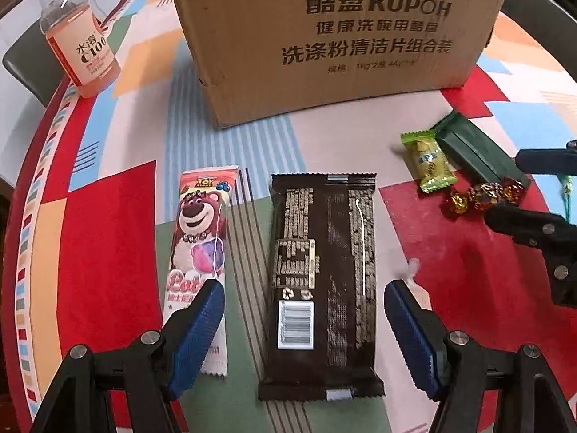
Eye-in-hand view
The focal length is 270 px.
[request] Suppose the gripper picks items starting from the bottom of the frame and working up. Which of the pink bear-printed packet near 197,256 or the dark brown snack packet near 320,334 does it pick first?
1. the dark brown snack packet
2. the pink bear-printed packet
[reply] 1
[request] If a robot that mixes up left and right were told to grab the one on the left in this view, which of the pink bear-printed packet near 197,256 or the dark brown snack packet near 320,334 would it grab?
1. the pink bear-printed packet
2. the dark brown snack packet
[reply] 2
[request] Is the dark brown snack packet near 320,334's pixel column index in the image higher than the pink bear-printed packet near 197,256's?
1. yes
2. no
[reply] 1
